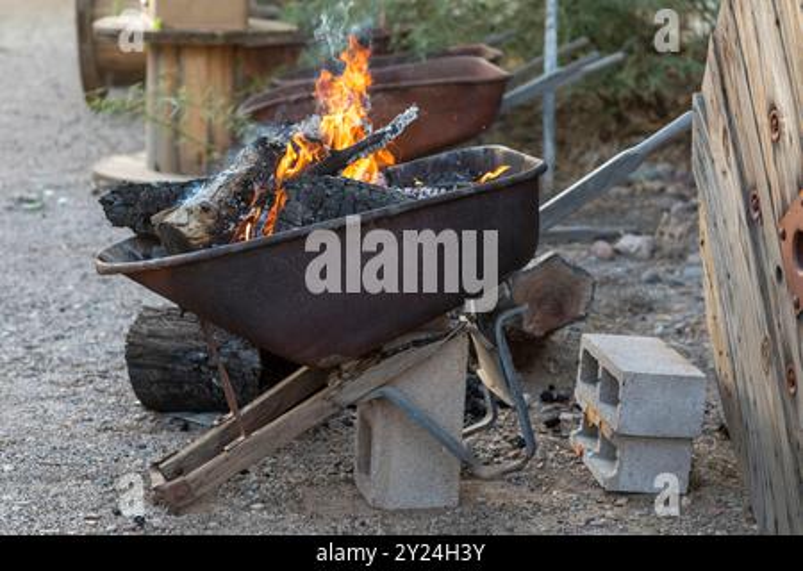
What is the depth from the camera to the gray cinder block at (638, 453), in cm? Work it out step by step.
Opposite edges: (572, 445), (691, 467)
Actual size parallel to the image plane ≈ 31.3 cm
Size in pixels = √((691 − 572)² + (467 − 445)²) = 121 px
Focal length ≈ 1490 px
Depth = focal length × actual size ÷ size in pixels = 1490 × 31.3 ÷ 121 = 385.4 cm
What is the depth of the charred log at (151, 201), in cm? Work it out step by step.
Opposite edges: (99, 196), (195, 192)
Actual size parallel to the image plane ≈ 25.3 cm
Size in pixels = √((195 − 99)² + (196 − 192)²) = 96 px
Depth = focal length × actual size ÷ size in pixels = 1490 × 25.3 ÷ 96 = 392.7 cm
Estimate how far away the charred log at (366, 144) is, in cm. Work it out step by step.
Opposite edges: (308, 174), (419, 109)
Actual size parallel to the image plane ≈ 33.8 cm
Size in pixels = √((419 − 308)² + (174 − 109)²) = 129 px
Depth = focal length × actual size ÷ size in pixels = 1490 × 33.8 ÷ 129 = 390.4 cm
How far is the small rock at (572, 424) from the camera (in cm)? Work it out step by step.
Opposite edges: (559, 417), (582, 417)
Actual size parallel to the image plane ≈ 7.1 cm
Size in pixels = 582 − 559 = 23 px
Depth = focal length × actual size ÷ size in pixels = 1490 × 7.1 ÷ 23 = 460.0 cm
